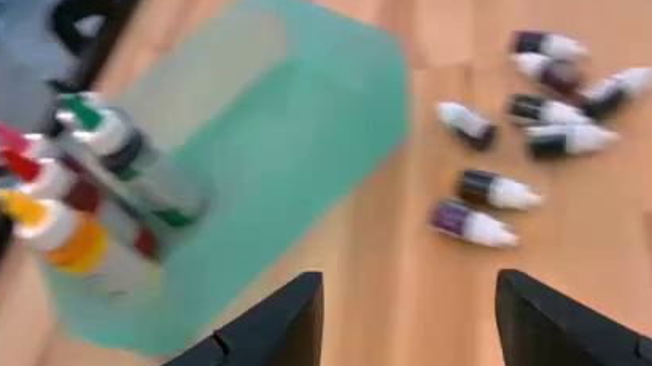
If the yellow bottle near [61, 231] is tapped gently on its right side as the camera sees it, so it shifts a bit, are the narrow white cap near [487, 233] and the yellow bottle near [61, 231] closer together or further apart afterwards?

further apart

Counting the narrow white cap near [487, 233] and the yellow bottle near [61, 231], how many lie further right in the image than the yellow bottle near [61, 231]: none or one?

one

